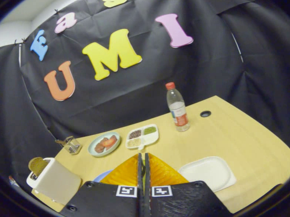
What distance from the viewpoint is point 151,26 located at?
24.02 inches

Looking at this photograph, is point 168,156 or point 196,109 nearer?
point 168,156

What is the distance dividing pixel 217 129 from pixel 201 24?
797mm

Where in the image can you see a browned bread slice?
(38, 166)

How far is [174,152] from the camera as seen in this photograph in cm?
39.4

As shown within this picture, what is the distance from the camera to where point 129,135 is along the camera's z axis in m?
0.600

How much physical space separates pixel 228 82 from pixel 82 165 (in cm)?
113.3

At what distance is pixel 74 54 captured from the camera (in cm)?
67.8

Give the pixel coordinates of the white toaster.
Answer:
(54, 182)

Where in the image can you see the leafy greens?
(143,169)

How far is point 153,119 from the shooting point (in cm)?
68.1

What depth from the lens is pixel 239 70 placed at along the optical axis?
0.637m

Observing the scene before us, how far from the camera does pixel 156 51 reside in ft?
2.246

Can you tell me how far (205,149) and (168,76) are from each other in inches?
22.76

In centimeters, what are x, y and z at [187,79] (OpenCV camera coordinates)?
(28.9, -22.7, 75.7)

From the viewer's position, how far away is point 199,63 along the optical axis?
27.61 inches

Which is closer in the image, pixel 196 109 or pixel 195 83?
pixel 196 109

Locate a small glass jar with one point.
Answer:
(71, 145)

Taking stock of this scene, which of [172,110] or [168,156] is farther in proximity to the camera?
[172,110]

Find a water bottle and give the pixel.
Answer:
[178,108]

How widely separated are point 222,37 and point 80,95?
1167 mm

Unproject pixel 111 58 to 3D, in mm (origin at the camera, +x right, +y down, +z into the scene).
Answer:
(-230, -383, 710)

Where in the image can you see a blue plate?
(102, 176)
